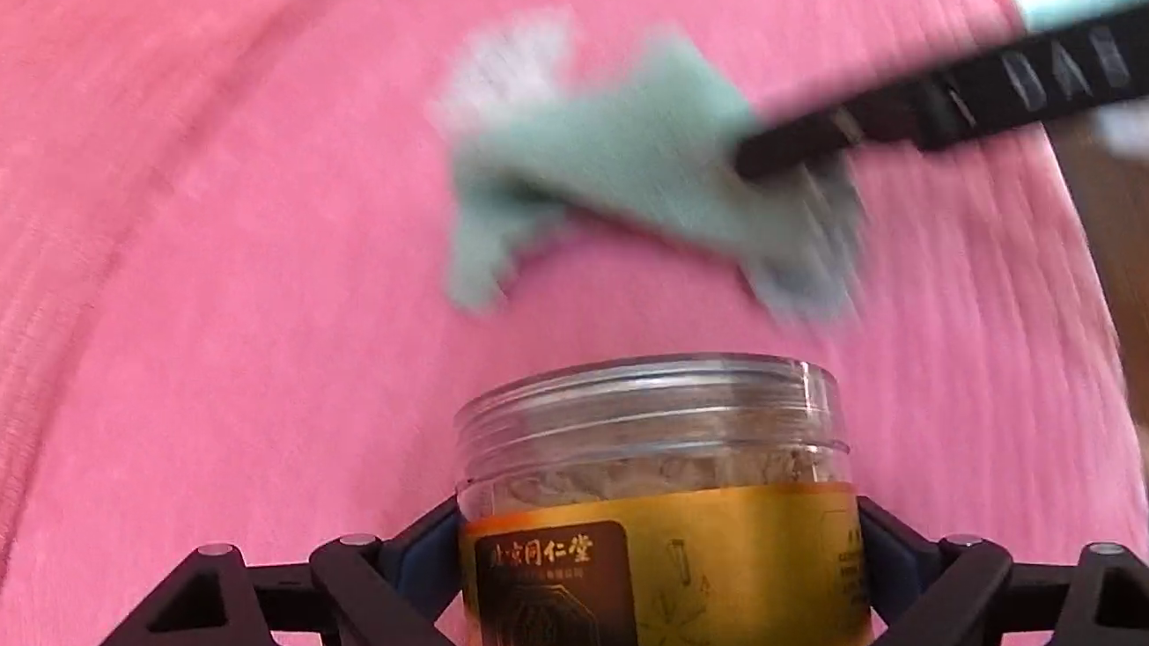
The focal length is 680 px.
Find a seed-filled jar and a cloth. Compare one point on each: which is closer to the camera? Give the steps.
Seed-filled jar: at (661, 522), depth ≈ 10.4 cm
Cloth: at (642, 152), depth ≈ 22.2 cm
Depths: 10.4 < 22.2
Closer: seed-filled jar
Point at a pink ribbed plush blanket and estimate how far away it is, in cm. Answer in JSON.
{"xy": [216, 81], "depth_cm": 38.7}
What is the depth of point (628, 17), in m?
0.349
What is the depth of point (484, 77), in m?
0.340
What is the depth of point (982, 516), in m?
0.188
